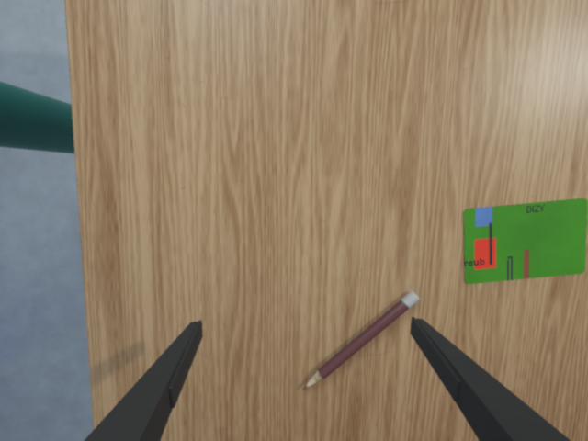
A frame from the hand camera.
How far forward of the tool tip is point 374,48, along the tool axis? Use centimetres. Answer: 12.8
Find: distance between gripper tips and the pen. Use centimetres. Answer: 13.3
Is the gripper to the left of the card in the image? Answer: yes
